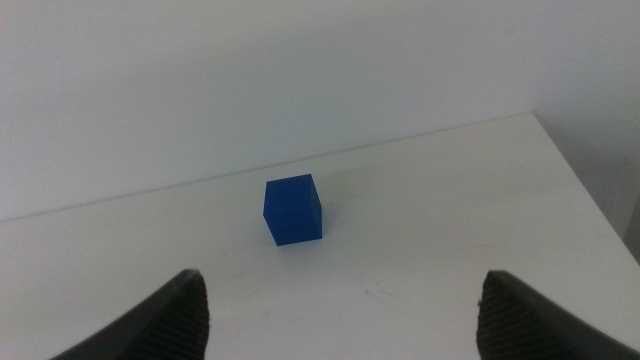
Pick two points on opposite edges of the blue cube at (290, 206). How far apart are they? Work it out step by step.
Actual span ~ 7.1 cm
Edge pixels: (286, 178), (297, 242)
Span in pixels = sqrt((297 - 286)**2 + (242 - 178)**2) = 65 px
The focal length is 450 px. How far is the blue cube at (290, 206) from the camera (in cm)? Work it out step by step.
Distance from the camera = focal length * actual span / span in pixels = 450 * 7.1 / 65 = 49.2 cm
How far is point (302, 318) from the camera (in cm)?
42.5
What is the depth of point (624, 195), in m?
0.67
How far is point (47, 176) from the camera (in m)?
0.62
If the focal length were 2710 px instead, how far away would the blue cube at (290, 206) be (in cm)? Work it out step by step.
Distance from the camera = focal length * actual span / span in pixels = 2710 * 7.1 / 65 = 296.0 cm
